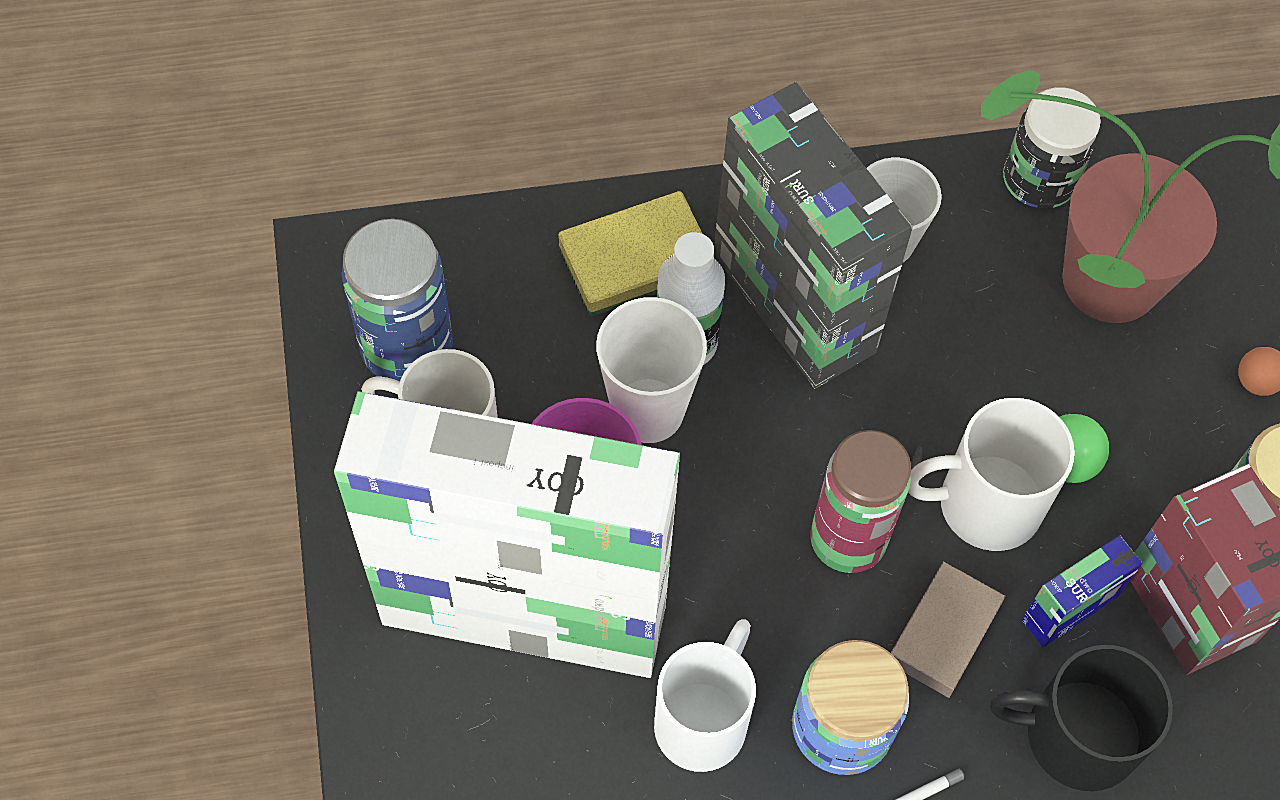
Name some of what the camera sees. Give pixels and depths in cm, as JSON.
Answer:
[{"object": "ball", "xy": [1261, 371], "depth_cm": 151.7}, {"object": "cup", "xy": [651, 362], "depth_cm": 151.7}]

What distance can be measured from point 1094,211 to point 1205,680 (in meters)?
0.375

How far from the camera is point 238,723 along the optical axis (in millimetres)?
2139

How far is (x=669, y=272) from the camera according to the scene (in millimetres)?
1447

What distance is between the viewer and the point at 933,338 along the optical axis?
156.5cm

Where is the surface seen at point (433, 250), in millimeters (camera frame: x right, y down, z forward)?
(-156, -113, 1425)

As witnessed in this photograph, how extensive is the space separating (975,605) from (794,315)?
0.875ft

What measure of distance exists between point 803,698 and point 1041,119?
53.0cm

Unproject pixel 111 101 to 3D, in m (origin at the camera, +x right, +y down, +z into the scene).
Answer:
(-0.700, -0.395, 2.500)

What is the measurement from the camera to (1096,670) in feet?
4.615

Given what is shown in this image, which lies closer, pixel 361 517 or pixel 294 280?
pixel 361 517

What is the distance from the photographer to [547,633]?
54.54 inches

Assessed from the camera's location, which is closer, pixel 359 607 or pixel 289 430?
pixel 359 607

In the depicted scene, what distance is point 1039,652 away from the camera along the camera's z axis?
1.448m

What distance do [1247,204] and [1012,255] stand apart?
0.214m

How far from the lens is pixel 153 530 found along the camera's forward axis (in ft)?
7.344

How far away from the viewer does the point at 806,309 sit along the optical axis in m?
1.468
